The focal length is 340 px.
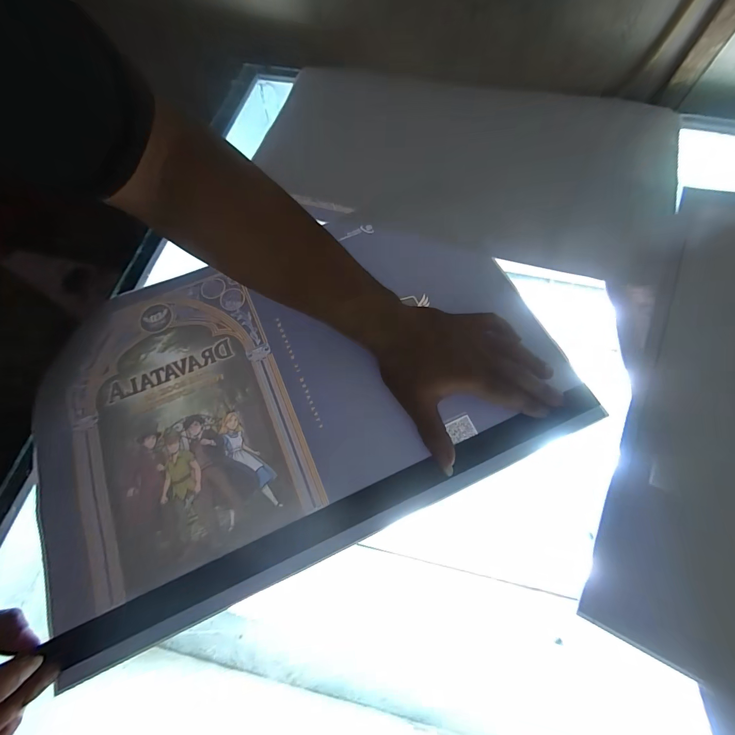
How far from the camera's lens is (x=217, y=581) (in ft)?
0.87

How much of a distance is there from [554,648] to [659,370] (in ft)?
1.14

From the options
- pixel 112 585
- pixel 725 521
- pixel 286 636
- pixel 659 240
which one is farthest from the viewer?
pixel 286 636

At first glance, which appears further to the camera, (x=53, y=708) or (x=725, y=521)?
(x=53, y=708)

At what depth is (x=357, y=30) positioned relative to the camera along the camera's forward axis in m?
0.52

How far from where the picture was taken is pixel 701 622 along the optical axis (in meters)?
0.27

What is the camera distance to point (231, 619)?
0.43m

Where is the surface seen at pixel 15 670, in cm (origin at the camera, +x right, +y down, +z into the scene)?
(-22.6, 19.4, 21.8)

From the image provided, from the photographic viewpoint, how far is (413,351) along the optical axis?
289mm

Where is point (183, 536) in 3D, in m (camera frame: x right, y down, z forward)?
(-0.150, 0.138, 0.276)

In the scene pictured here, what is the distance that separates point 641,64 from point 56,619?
2.906 ft

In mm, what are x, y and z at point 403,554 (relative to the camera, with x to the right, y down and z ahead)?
(47, 246, 446)

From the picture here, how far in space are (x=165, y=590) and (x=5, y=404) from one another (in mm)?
348

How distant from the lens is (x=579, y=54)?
0.48m

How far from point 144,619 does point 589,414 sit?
40.1cm

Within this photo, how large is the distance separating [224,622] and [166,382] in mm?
322

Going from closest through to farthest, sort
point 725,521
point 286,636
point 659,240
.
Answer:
point 725,521 < point 659,240 < point 286,636

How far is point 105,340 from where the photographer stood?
0.34 metres

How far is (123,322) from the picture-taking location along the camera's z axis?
347mm

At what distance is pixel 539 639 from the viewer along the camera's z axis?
0.41 metres

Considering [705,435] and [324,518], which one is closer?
[324,518]

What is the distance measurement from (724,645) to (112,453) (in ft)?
1.69

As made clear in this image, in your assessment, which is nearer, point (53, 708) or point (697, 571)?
point (697, 571)
